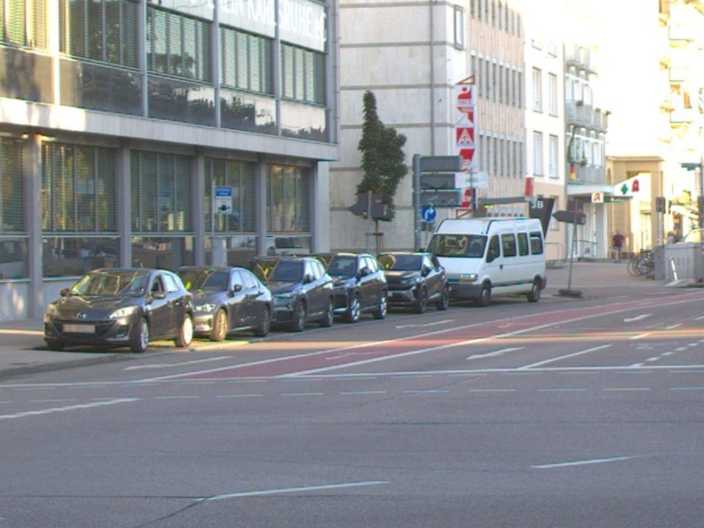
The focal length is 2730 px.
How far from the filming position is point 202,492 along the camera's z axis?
16.0 m

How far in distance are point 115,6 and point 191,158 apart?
11.3 meters

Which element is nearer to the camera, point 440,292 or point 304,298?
point 304,298

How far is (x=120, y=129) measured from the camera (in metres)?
66.5

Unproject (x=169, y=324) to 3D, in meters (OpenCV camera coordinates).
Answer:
(-3.24, 1.06, 48.55)

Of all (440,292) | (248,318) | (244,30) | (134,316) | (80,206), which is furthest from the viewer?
(244,30)

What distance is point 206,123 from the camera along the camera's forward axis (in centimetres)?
7102

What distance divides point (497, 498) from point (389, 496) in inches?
24.8

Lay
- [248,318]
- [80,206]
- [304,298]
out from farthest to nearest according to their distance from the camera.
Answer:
[80,206], [304,298], [248,318]

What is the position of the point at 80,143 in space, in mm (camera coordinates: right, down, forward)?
(-6325, -2777, 63911)

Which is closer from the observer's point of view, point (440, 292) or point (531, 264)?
point (440, 292)

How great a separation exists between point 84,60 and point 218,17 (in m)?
12.0

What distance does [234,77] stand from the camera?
7496 centimetres

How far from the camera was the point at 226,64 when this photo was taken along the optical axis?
243ft

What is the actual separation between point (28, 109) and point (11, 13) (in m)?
2.07

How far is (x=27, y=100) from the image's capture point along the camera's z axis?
190ft

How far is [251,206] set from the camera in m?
75.1

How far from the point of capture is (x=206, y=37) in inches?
2856

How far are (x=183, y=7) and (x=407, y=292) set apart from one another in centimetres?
967

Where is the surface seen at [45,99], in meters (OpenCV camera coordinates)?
(-6.60, -3.52, 59.00)

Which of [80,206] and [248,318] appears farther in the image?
[80,206]

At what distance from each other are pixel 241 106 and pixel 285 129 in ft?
12.4

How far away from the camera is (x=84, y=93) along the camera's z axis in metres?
62.0
